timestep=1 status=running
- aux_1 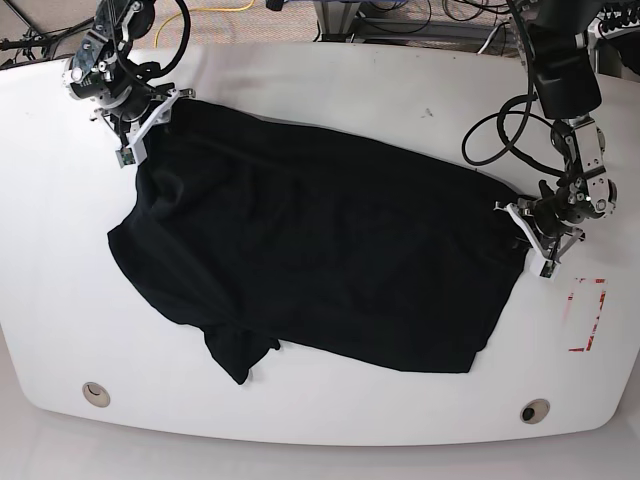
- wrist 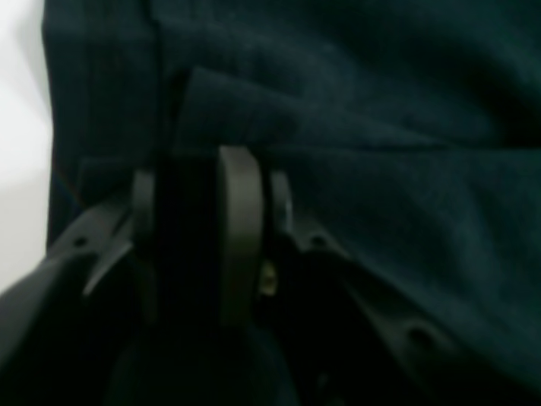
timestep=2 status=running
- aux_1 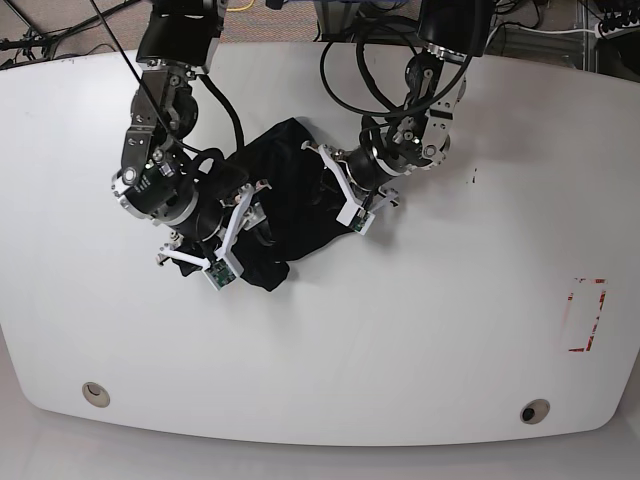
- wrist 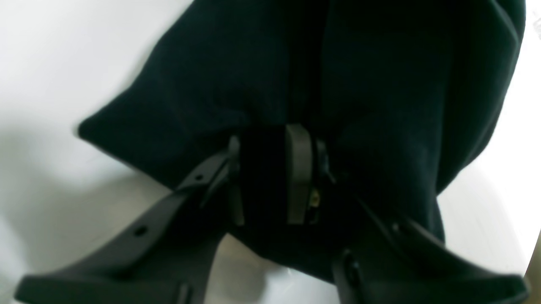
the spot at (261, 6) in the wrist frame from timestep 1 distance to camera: 127 millimetres.
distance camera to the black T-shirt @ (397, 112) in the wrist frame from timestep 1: 137 millimetres.
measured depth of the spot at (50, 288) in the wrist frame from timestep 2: 43 millimetres.
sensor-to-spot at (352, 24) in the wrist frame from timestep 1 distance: 133 millimetres.
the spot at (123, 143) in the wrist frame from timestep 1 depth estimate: 113 millimetres.
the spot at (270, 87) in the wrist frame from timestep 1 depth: 123 millimetres.
